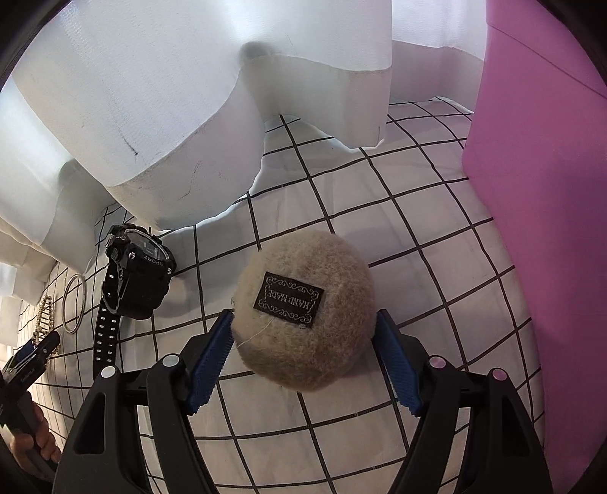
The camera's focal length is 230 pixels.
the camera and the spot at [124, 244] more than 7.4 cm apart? Yes.
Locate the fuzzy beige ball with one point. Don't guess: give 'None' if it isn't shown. [304, 315]
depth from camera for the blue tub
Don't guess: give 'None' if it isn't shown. None
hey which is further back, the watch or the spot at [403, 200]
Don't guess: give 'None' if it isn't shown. The spot at [403, 200].
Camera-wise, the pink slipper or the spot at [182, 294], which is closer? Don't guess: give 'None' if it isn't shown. None
